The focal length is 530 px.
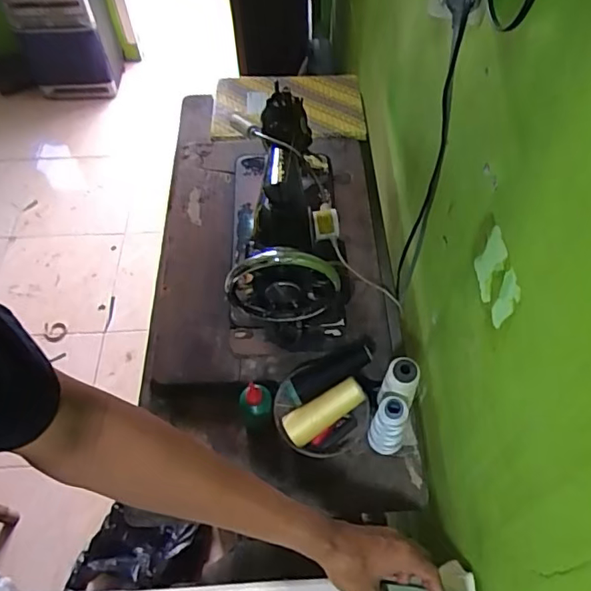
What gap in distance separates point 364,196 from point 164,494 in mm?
633

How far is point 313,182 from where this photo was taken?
94.3 cm

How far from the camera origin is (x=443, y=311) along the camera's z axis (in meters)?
0.74

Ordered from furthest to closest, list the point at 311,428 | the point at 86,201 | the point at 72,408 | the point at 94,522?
the point at 86,201 > the point at 94,522 > the point at 311,428 > the point at 72,408

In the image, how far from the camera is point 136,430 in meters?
0.46

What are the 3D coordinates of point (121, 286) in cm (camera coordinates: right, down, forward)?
(-56.4, -2.9, 174.8)

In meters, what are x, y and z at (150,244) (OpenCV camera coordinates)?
(-0.479, -0.169, 1.779)

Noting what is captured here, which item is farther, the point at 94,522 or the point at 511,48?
the point at 94,522

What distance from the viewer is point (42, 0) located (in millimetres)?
1764

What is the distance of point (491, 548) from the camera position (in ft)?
1.88

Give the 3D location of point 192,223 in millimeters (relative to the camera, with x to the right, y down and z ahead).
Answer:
(-175, -123, 908)

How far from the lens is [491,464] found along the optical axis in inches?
22.47

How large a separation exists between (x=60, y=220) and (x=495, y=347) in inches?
66.13

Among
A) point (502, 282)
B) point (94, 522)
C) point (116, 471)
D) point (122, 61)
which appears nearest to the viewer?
point (116, 471)

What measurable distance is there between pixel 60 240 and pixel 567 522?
177.9 centimetres

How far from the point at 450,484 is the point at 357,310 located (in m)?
0.27

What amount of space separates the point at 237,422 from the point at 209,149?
0.53 meters

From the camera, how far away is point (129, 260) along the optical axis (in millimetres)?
1777

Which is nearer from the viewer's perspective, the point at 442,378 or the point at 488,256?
the point at 488,256

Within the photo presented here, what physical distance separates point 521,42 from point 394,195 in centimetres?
61.9

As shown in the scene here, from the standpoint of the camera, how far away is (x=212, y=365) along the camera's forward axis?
76.8 cm

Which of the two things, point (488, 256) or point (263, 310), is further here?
point (263, 310)

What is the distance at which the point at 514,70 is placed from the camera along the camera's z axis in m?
0.48
